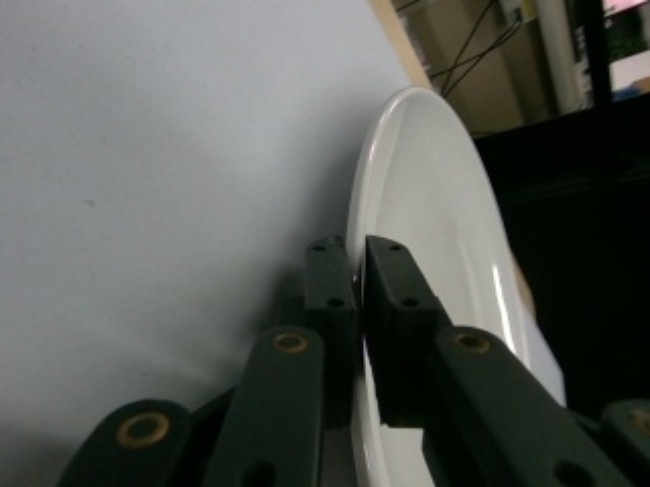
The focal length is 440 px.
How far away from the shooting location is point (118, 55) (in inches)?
3.14

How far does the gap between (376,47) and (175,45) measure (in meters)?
0.124

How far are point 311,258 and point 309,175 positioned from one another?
37 millimetres

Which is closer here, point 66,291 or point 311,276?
point 66,291

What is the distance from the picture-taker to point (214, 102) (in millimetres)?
100

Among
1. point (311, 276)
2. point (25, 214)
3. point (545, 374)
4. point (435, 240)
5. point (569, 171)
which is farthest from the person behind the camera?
point (569, 171)

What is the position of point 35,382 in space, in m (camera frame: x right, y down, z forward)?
(-0.040, 0.019, 0.060)

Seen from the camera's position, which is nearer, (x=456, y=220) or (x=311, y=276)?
(x=311, y=276)

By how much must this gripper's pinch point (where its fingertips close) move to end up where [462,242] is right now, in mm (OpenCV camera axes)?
(66, -8, 125)

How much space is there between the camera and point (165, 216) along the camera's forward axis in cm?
8.3

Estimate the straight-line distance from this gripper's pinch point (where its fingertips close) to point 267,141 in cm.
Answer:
4.1

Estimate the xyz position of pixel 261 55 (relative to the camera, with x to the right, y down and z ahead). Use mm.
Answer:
(-17, -51, 118)

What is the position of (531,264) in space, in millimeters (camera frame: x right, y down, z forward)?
(566, 59, 1217)

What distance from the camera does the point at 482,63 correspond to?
1451mm

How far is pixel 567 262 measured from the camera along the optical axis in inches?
46.09

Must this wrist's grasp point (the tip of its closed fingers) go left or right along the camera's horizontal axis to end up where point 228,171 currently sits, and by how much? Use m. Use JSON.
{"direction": "left", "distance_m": 0.029}

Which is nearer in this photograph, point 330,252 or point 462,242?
point 330,252

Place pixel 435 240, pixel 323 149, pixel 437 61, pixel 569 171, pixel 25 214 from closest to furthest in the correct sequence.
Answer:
pixel 25 214, pixel 323 149, pixel 435 240, pixel 569 171, pixel 437 61

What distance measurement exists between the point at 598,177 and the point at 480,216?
3.679 feet

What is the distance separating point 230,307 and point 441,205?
0.149 m

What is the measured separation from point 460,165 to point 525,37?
1405 millimetres

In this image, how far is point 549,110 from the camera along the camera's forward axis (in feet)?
4.986

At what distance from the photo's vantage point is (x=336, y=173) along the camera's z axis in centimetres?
13.8

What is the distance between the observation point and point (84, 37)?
74 mm

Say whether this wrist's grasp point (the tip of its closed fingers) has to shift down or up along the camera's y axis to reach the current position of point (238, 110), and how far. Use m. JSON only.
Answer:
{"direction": "up", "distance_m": 0.040}

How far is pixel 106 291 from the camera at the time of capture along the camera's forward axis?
7.1 centimetres
